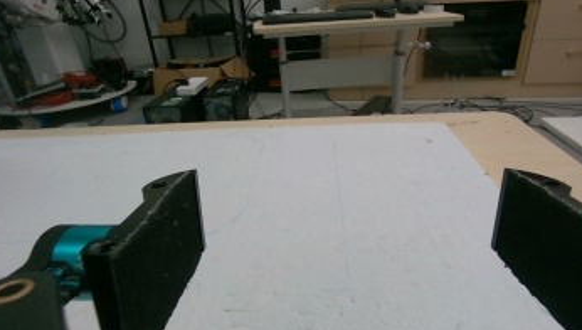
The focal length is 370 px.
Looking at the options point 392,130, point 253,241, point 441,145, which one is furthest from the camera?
point 392,130

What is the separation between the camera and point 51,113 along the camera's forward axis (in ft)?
9.24

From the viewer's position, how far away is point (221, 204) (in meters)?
0.28

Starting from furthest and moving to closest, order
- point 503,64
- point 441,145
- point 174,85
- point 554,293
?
point 503,64, point 174,85, point 441,145, point 554,293

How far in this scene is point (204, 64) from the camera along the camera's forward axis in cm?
282.7

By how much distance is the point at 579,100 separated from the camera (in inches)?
97.17

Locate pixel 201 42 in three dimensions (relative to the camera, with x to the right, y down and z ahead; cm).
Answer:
(-80.2, -109.2, 334.7)

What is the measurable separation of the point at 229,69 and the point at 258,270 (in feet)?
8.76

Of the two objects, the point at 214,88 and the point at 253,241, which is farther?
the point at 214,88

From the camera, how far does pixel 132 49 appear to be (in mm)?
3374

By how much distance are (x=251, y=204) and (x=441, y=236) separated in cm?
13.8

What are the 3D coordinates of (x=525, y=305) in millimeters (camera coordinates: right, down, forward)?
(117, 70, 174)

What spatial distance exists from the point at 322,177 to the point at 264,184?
0.05 m

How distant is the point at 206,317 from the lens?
0.612 feet

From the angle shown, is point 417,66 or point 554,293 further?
point 417,66

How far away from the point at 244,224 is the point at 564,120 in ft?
8.29

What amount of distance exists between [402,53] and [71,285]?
6.516ft

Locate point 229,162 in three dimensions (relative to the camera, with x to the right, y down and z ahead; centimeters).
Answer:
(-5.8, -0.2, 35.2)

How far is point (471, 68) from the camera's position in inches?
100.72

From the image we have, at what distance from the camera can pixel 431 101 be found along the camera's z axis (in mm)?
2648

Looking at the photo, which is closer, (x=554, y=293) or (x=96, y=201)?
(x=554, y=293)

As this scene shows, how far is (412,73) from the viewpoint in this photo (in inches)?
104.15

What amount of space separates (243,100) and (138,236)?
6.467 ft
